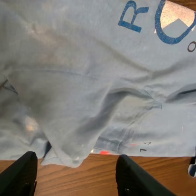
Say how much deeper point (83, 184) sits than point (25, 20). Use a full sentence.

From the camera, point (83, 184) is more distant than point (25, 20) by 13.6 centimetres.

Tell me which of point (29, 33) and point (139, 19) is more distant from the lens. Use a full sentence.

Of point (29, 33) and point (139, 19), the more remote from the camera is point (139, 19).

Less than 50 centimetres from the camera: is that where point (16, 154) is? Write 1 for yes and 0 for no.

1

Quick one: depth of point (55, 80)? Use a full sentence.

Relative to the camera, point (55, 80) sits at a depth of 19.7 centimetres.

